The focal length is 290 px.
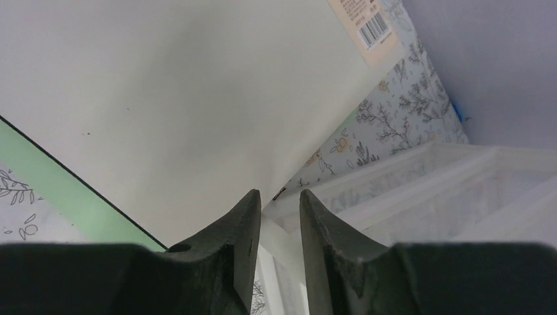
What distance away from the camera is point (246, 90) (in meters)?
0.185

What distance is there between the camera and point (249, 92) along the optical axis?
186mm

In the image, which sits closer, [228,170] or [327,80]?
[228,170]

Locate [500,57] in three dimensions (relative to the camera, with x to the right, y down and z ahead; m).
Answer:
(0.205, -0.097, 0.263)

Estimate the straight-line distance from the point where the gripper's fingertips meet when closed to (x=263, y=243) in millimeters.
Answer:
63

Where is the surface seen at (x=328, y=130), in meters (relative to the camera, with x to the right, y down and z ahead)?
(0.036, -0.023, 0.213)

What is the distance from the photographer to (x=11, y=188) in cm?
15.9

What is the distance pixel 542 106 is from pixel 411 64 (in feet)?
0.419

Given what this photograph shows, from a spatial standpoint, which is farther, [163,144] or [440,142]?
[440,142]

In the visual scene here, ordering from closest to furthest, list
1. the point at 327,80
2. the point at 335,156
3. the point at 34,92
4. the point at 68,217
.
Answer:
the point at 34,92, the point at 68,217, the point at 327,80, the point at 335,156

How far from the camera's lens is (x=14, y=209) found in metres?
0.160

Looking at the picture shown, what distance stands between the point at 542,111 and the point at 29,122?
407mm

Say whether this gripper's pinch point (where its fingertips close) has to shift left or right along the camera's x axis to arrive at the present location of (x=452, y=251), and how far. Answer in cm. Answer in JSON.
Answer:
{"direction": "right", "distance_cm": 2.0}

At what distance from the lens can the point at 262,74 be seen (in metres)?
0.189

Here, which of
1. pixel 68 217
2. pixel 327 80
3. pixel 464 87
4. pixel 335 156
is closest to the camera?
pixel 68 217

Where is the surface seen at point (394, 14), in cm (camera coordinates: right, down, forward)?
(11.1, -14.4, 27.5)

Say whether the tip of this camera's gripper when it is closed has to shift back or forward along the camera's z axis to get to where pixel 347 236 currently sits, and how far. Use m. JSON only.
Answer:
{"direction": "back", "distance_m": 0.065}

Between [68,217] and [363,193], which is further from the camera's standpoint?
[363,193]

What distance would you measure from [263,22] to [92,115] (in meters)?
0.117

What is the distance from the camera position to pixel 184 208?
0.176 m

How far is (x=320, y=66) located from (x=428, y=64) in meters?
0.173

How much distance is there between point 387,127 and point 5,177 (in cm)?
29.7

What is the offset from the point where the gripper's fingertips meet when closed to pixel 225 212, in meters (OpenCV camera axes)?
(-0.036, 0.016, 0.037)

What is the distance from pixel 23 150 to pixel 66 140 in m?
0.028

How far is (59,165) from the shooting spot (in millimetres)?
163

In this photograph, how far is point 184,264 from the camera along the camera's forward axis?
0.042 metres

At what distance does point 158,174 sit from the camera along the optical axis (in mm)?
169
